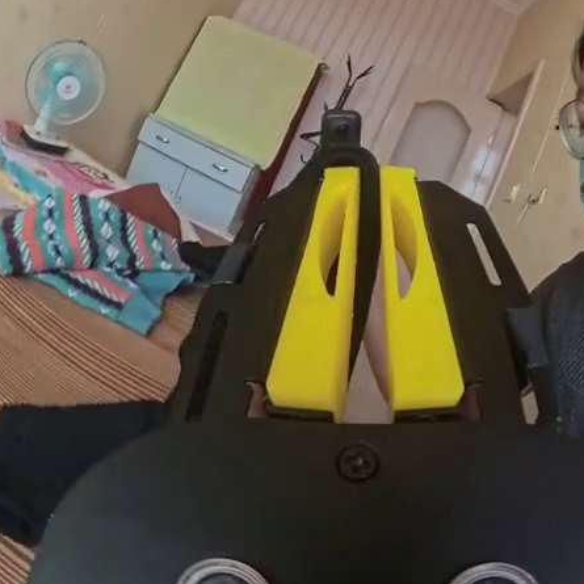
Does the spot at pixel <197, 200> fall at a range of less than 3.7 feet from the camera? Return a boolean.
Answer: false
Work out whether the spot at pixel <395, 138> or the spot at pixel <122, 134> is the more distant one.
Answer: the spot at pixel <395, 138>
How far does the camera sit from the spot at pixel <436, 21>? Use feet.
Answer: approx. 7.5 feet
